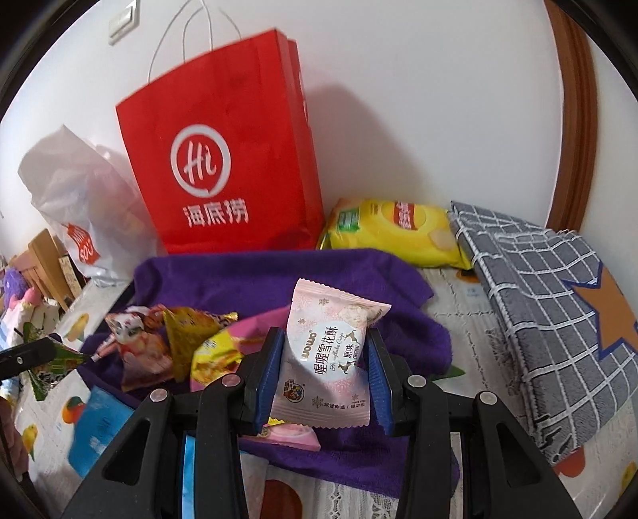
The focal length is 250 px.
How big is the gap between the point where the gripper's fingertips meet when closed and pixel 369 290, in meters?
0.093

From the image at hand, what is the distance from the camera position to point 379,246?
268 mm

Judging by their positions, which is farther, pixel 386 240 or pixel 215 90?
pixel 386 240

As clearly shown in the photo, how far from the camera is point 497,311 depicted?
0.178m

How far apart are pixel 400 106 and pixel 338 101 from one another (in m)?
0.087

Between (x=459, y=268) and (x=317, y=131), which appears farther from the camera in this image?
(x=317, y=131)

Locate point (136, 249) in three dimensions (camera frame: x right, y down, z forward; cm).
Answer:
(-28.8, -3.4, 29.7)

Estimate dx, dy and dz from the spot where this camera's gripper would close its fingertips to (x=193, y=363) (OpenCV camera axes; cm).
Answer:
(-8.9, 2.5, 1.2)

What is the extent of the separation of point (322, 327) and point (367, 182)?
28.9cm

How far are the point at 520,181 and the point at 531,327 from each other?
301 mm

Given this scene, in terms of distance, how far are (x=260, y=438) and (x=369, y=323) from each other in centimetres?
9.9

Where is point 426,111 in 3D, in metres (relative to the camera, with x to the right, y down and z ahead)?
(0.143, -0.225, 0.269)

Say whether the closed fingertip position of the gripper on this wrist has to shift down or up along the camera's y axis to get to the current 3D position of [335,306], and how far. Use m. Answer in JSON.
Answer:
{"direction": "up", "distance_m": 0.019}

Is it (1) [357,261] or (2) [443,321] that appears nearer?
(2) [443,321]

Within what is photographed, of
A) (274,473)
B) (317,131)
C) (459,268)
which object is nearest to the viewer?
(274,473)

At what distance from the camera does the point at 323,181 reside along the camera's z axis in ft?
1.145

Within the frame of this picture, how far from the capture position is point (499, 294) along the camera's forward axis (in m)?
0.176

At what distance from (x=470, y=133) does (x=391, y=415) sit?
382 millimetres

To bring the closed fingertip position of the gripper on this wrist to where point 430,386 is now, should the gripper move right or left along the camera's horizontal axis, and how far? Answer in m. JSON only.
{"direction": "right", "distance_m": 0.036}

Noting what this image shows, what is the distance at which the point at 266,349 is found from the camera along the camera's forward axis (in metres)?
0.096

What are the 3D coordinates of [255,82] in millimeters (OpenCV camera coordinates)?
(-61, -167, 163)

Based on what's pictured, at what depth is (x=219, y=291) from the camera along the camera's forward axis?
0.281 meters

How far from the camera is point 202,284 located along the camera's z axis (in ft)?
0.947

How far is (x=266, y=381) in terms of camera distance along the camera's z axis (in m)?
0.081

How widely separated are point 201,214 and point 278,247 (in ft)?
0.341

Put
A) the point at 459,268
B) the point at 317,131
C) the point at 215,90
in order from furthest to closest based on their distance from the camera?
1. the point at 317,131
2. the point at 459,268
3. the point at 215,90

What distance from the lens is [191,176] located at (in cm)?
23.2
